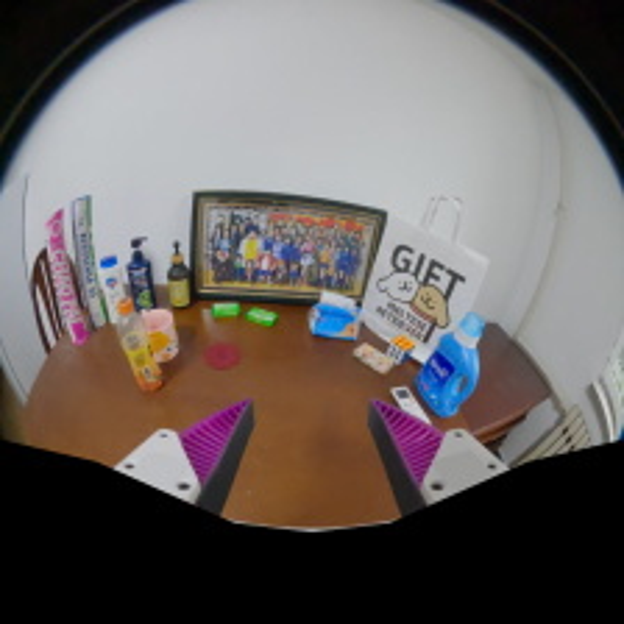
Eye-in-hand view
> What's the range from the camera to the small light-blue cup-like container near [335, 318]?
689 mm
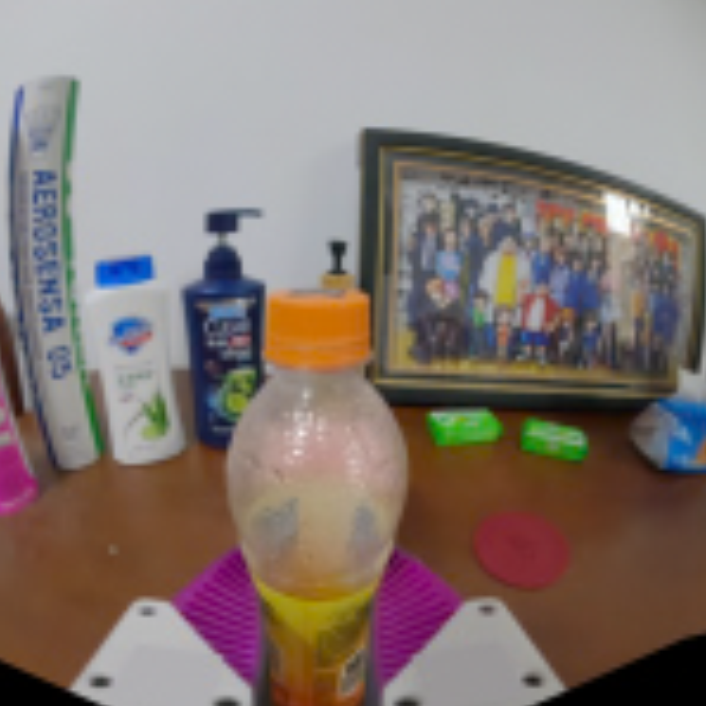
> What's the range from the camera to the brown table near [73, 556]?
241 mm
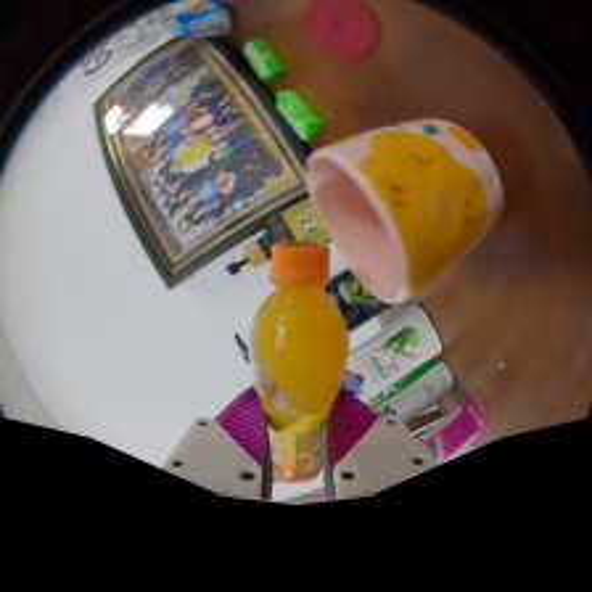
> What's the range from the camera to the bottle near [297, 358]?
88 mm
